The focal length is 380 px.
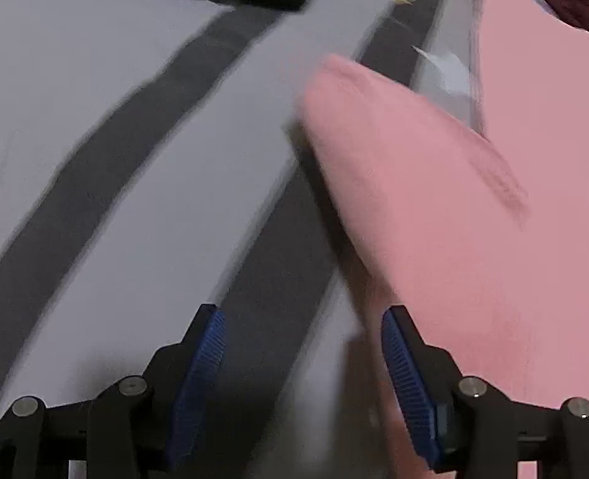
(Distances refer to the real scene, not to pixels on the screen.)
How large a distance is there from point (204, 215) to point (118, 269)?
4.5 cm

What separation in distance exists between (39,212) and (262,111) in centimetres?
12.5

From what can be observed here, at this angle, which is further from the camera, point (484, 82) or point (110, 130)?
point (484, 82)

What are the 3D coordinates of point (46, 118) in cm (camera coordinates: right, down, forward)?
(-13.9, -6.4, 17.1)

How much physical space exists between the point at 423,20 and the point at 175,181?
9.55 inches

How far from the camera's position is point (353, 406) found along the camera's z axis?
139 millimetres

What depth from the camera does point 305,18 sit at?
0.235 meters

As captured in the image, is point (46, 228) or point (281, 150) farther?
point (281, 150)

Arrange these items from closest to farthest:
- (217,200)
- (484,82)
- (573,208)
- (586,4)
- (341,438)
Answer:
(341,438) → (217,200) → (573,208) → (484,82) → (586,4)

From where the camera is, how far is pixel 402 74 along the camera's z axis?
0.223 m

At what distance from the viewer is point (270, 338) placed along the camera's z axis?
0.146m

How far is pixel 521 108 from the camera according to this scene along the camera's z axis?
23.0 cm

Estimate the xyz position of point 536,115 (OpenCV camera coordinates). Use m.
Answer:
(0.181, -0.090, 0.231)

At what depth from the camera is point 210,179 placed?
17.1cm

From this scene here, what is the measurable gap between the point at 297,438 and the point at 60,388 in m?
0.095

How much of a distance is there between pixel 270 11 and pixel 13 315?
244 mm

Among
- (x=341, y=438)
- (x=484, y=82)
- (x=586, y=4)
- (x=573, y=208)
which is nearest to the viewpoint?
(x=341, y=438)

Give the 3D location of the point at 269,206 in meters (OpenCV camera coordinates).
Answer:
(-0.011, -0.015, 0.170)

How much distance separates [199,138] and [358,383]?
134 mm

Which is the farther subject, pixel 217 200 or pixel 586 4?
pixel 586 4

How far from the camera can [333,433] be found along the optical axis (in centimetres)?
13.4

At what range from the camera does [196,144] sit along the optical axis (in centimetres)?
17.8

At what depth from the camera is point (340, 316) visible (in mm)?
154
